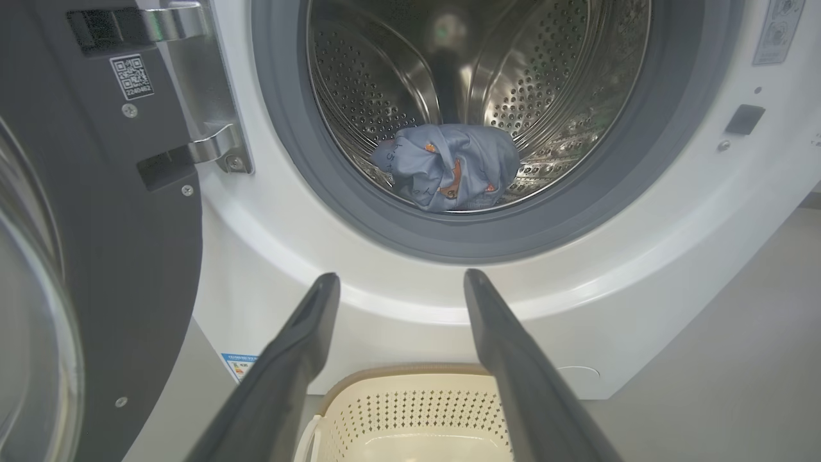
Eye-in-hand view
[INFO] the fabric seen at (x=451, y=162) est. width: 9 cm
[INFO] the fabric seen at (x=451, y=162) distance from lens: 31 cm
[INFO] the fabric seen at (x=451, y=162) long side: 16 cm
